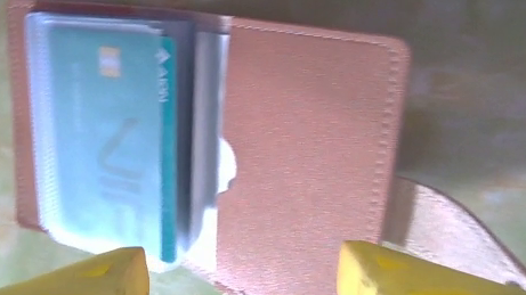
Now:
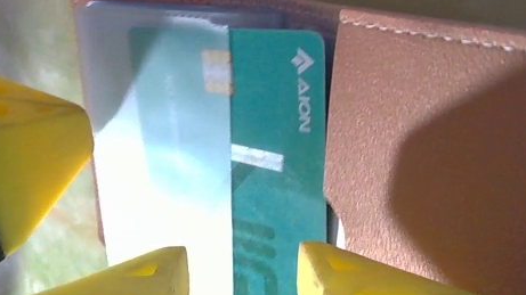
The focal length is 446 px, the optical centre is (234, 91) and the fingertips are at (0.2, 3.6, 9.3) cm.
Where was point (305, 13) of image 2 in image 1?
[206, 21]
